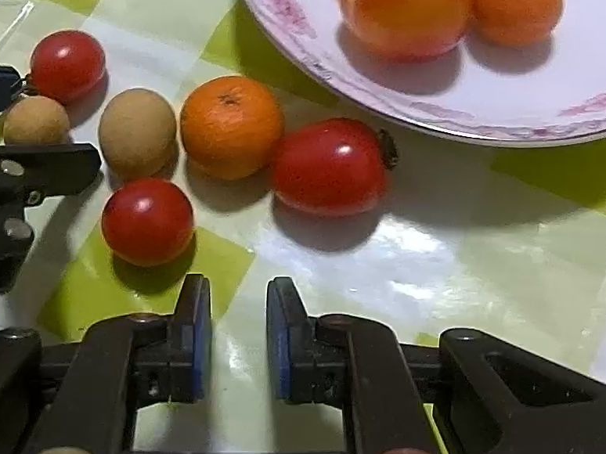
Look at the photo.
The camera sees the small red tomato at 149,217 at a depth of 175 mm.
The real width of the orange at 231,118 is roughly 32 mm.
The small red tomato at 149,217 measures 30 mm across.
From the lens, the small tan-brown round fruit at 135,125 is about 189 mm away.
